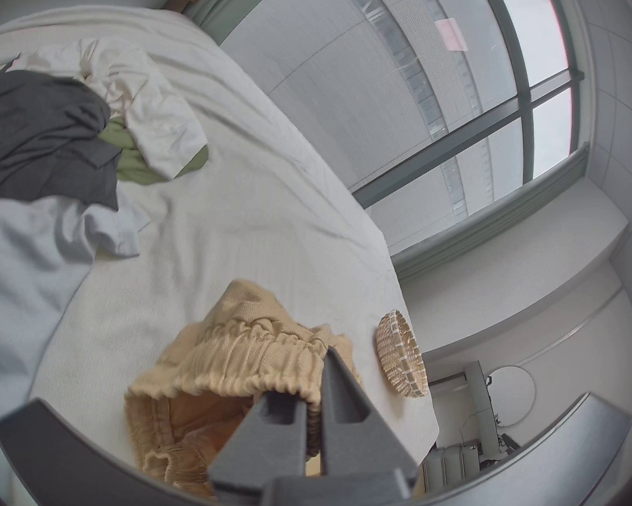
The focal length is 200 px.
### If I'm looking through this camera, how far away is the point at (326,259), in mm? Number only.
526

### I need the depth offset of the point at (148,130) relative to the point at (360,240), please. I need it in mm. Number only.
-716

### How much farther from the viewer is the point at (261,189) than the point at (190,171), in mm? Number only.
145

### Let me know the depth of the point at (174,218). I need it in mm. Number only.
217

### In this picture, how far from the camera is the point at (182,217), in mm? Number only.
228

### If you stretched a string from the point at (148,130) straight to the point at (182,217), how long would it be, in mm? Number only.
135

